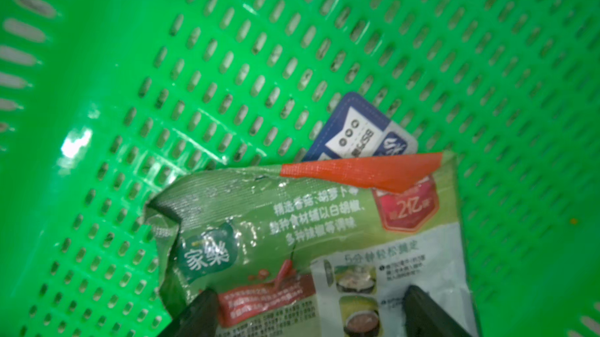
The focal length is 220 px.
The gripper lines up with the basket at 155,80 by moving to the left.
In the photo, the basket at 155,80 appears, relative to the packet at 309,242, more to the left.
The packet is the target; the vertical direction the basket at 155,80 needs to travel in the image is down.
